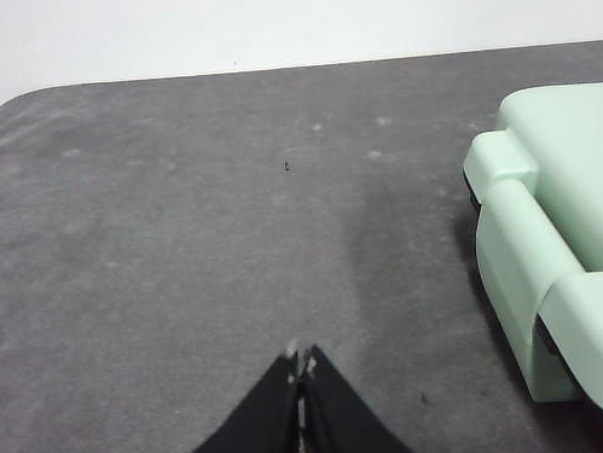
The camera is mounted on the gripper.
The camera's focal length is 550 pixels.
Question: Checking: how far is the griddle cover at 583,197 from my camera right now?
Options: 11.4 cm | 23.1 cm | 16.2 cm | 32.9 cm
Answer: 23.1 cm

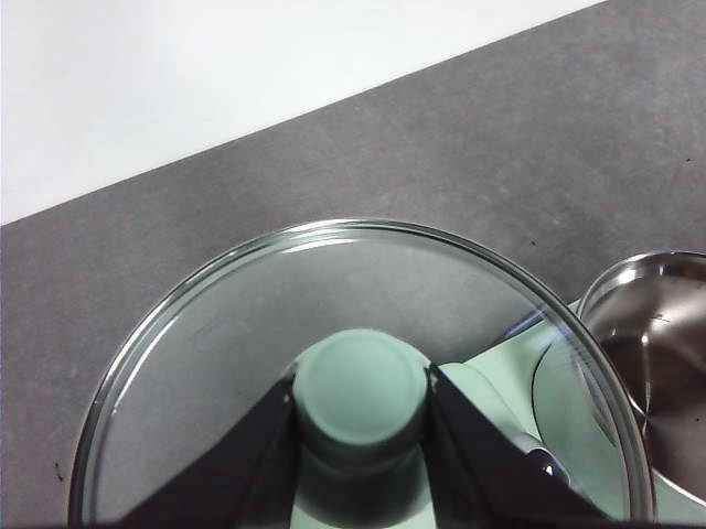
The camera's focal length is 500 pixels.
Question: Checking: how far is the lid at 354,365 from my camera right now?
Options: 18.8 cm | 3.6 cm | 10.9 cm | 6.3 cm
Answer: 10.9 cm

